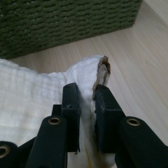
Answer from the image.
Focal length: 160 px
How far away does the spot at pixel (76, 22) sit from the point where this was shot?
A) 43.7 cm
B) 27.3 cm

B) 27.3 cm

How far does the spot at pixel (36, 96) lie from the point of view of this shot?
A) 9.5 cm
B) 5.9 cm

A) 9.5 cm

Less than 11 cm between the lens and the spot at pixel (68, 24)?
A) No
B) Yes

A) No

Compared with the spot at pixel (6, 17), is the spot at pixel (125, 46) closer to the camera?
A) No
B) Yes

A) No

